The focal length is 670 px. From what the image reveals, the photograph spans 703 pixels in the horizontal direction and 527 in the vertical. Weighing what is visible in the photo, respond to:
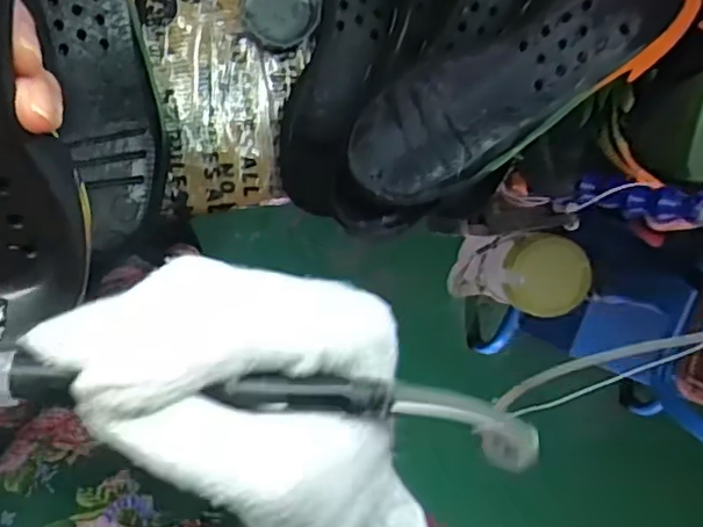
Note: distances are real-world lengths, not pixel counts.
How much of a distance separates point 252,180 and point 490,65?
0.20 metres

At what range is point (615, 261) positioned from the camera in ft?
3.79

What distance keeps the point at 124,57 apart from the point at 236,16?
11.1cm

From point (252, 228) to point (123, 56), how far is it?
2.780 feet

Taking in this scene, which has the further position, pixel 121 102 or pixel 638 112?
pixel 638 112

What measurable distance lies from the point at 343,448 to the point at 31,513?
0.661 ft

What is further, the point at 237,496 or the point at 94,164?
the point at 94,164

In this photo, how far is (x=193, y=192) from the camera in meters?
0.54

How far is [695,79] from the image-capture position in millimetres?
522

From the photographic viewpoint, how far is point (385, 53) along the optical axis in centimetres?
50.4

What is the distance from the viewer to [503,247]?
0.68 meters

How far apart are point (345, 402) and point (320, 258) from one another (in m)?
1.08

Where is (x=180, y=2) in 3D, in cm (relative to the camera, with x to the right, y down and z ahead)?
(-13.6, -20.9, 51.9)

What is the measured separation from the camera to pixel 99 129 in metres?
0.46

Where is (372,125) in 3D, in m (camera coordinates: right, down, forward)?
(0.011, -0.088, 0.440)

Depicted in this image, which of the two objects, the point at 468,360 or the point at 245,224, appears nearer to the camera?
the point at 245,224

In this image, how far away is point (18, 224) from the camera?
0.23 meters

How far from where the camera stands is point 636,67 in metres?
0.48

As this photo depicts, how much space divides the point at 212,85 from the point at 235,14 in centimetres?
5.9

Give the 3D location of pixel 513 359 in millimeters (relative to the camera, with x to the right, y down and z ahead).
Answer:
(288, 178, 1340)

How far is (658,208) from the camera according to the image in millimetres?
519

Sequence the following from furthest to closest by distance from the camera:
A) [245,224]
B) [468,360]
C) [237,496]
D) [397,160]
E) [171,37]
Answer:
[468,360] > [245,224] > [171,37] > [397,160] > [237,496]

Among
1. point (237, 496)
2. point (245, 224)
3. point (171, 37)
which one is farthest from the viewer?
point (245, 224)
